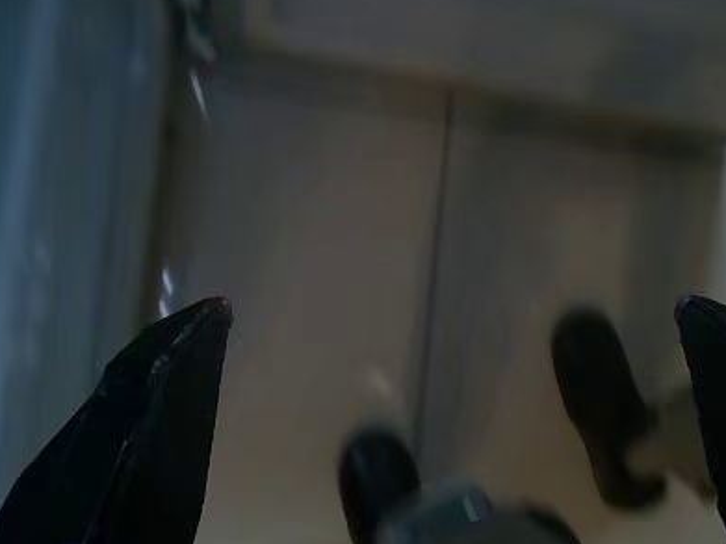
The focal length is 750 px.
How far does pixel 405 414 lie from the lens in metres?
0.660

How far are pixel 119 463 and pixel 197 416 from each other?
0.069 feet

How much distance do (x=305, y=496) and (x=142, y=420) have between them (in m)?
0.585

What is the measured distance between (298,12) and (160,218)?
0.712ft

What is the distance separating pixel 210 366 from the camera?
0.106m

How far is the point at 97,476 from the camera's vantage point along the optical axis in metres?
0.075

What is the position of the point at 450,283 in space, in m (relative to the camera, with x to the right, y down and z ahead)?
(0.081, 0.010, 0.675)

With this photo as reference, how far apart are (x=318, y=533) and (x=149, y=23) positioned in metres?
0.425

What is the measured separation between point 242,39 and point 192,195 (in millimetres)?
138

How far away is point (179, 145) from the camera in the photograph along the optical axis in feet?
2.064

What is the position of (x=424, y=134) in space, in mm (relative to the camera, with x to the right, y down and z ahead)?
(57, -126, 679)

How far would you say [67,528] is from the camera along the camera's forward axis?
7.1 cm

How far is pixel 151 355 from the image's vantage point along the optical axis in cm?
9.0

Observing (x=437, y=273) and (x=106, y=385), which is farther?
(x=437, y=273)

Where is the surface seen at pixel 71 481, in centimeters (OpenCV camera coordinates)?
(-2.9, 2.1, 7.5)

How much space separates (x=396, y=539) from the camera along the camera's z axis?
0.360m

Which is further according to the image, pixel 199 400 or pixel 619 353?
pixel 619 353

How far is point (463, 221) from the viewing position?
2.239ft

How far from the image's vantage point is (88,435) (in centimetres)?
8.0

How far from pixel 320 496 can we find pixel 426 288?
0.662 feet

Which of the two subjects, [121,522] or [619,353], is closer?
[121,522]
